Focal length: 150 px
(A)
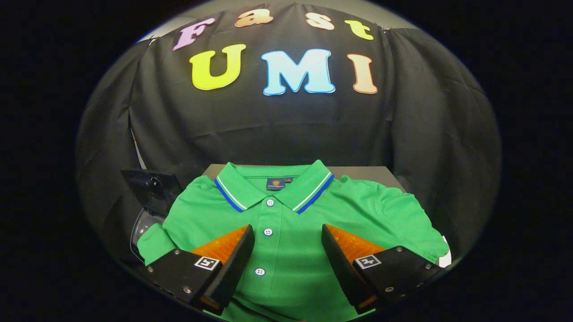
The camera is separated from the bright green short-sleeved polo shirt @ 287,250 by 4.7 inches.
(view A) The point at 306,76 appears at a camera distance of 22.3 inches.
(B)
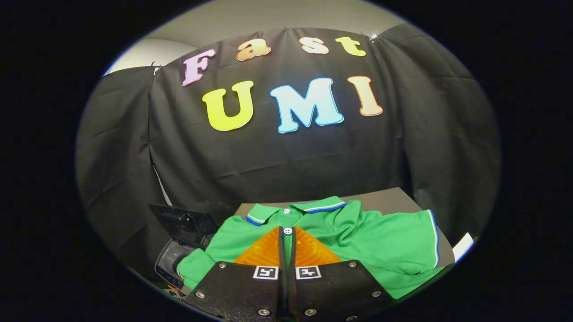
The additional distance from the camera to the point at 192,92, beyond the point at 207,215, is 13.8 inches.
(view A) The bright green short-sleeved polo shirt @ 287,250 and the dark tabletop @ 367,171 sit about 8.5 inches from each other.
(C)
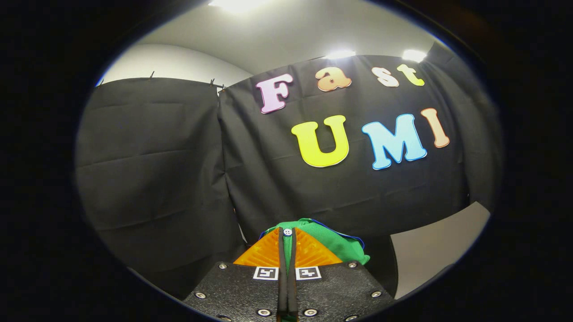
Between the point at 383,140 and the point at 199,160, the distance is 42.0 inches.
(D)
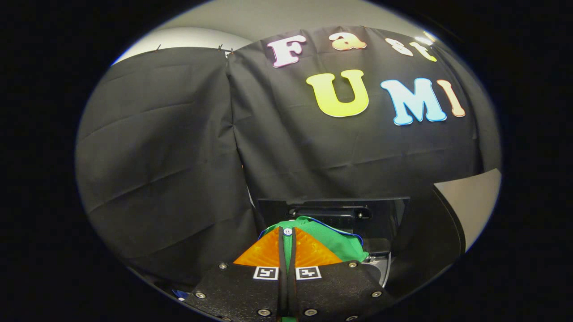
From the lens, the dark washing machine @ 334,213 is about 11.5 inches away.
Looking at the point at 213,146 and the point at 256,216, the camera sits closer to the point at 213,146.
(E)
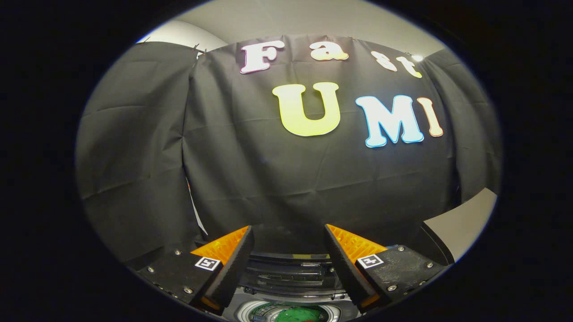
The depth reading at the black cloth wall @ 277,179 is 24.4 inches.
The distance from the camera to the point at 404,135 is 22.0 inches.
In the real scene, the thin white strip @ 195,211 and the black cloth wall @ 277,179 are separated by 17.3 inches, point to point.
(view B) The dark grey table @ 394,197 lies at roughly 9.9 inches from the camera.
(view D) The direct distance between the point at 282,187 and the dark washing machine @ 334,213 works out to 20.5 inches.
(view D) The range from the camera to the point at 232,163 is 28.6 inches.
